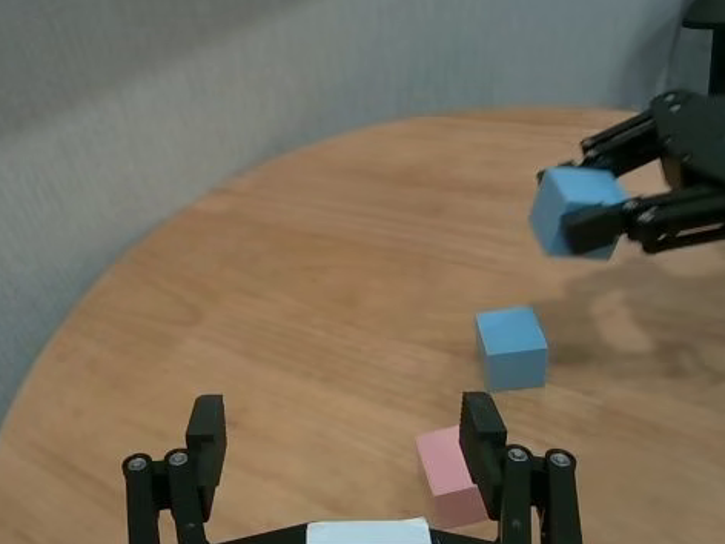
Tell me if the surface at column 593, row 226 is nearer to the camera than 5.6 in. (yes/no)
No
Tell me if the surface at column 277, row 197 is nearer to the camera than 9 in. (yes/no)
No
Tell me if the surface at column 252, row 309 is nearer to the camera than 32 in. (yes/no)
Yes
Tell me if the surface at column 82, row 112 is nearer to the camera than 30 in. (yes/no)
Yes
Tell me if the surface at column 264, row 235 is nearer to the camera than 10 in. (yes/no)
No
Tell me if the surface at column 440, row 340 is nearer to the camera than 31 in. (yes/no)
Yes
